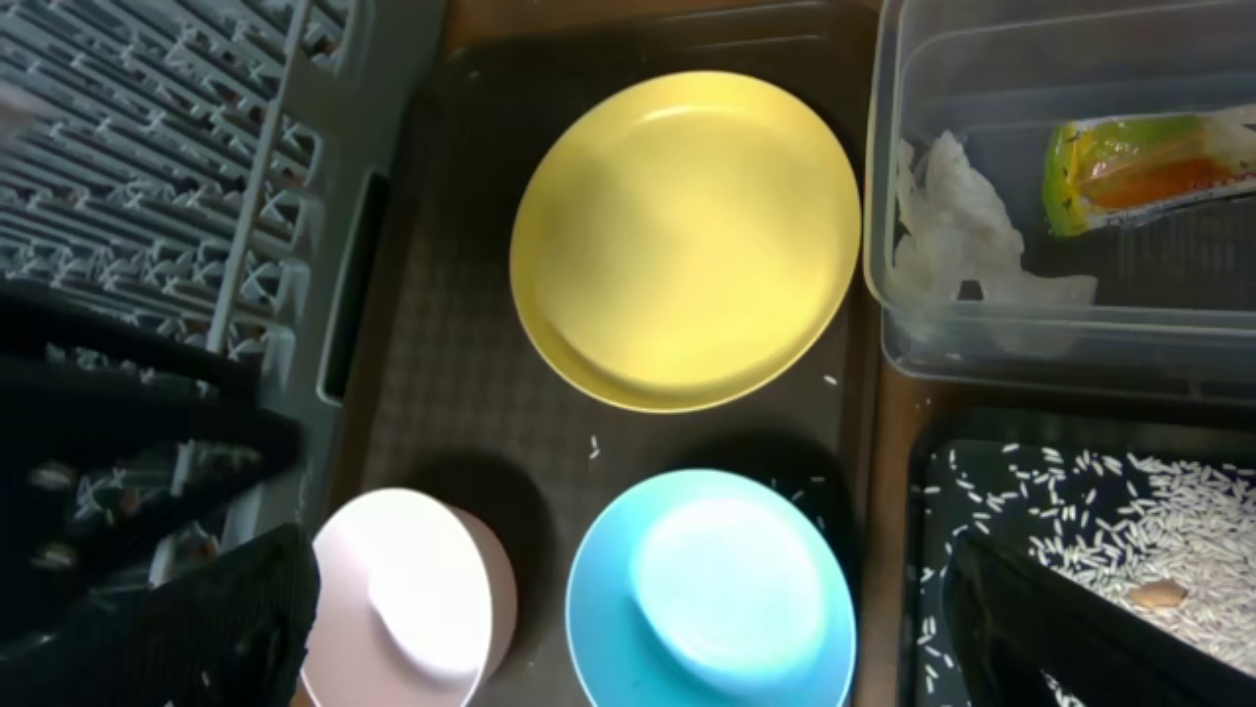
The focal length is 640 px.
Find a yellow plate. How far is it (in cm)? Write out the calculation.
Pixel: (687, 242)
Edges: (684, 73), (684, 409)
Span in the image = 409 − 73 = 336 px
Actual span ≈ 18.4 cm
Distance = focal length × actual span / span in the image = 640 × 18.4 / 336 = 35.0 cm
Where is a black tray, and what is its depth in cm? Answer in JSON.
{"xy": [978, 431], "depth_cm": 27.6}
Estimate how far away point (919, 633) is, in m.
0.27
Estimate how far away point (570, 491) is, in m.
0.34
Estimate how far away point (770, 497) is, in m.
0.28
